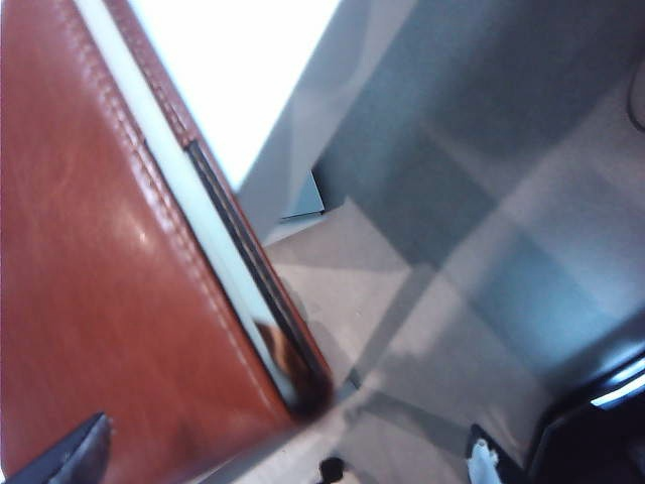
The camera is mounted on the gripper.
Query: What depth does the camera see point x=443, y=219 at? A rough figure will do. Tell me briefly.
Result: Looks like 88 cm.
Query: Between point x=79, y=263 and point x=491, y=201, what's closest to the camera? Answer in a sentence.
Result: I'd say point x=79, y=263.
Query: Looking at this photo, what's the depth of point x=412, y=221? A rough figure will do. Tell me briefly.
Result: Depth: 92 cm.
